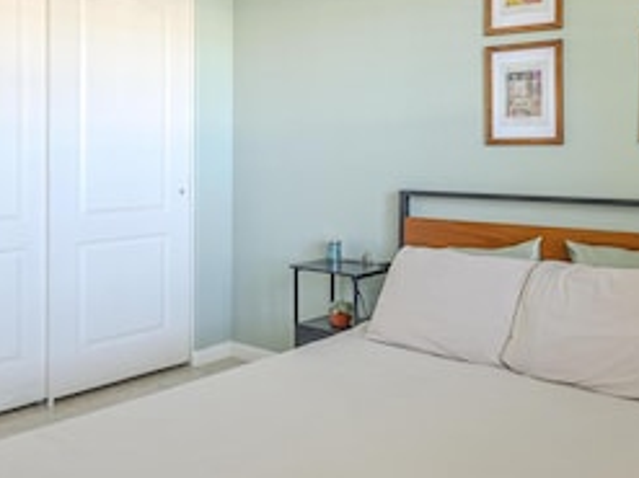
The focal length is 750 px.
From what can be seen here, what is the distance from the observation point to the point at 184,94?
4.16 m

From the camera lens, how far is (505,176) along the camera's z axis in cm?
321

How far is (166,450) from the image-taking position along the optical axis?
198cm

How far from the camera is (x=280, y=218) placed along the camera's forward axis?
13.8 feet

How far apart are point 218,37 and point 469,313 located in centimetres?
241

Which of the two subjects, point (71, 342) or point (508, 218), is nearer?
point (508, 218)

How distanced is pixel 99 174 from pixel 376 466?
2.51 m

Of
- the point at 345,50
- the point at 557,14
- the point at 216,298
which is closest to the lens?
the point at 557,14

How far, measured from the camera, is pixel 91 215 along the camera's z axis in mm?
3858

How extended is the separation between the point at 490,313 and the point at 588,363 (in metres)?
0.39

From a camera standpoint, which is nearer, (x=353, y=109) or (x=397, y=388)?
(x=397, y=388)

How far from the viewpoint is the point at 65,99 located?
3.68 meters

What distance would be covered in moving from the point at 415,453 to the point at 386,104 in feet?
6.82

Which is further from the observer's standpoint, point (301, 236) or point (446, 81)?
point (301, 236)

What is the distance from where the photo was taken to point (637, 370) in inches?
89.1

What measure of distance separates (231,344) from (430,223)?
65.3 inches

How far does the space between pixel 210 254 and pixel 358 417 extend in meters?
2.38

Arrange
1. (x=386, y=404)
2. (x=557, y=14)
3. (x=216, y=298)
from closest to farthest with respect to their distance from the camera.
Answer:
(x=386, y=404)
(x=557, y=14)
(x=216, y=298)

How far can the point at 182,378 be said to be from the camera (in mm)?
4189

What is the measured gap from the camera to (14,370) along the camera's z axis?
3.66m

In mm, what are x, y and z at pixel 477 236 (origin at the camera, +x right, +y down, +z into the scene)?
(690, -21, 3242)

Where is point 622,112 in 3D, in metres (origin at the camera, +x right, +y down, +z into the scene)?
(1.18, -0.50, 2.82)

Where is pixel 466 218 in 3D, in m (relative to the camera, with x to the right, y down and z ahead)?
(0.67, -0.10, 3.35)
